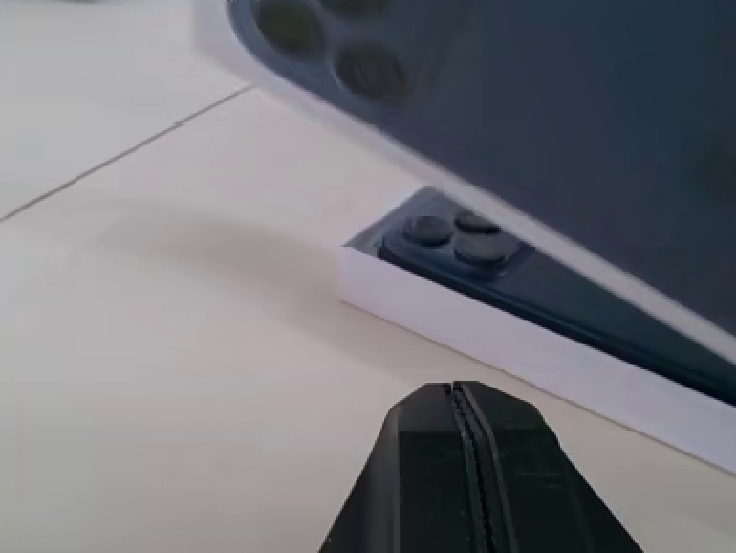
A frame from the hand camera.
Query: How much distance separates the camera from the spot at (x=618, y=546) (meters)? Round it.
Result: 0.06 m
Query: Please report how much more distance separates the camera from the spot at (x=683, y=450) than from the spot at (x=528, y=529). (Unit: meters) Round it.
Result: 0.14 m
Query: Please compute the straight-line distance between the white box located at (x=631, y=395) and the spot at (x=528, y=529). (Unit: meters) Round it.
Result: 0.15 m
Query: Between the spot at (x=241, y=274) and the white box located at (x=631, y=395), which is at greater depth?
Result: the spot at (x=241, y=274)
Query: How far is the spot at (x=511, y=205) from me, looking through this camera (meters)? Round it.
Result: 0.15 m
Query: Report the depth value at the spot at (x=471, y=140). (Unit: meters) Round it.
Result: 0.14 m
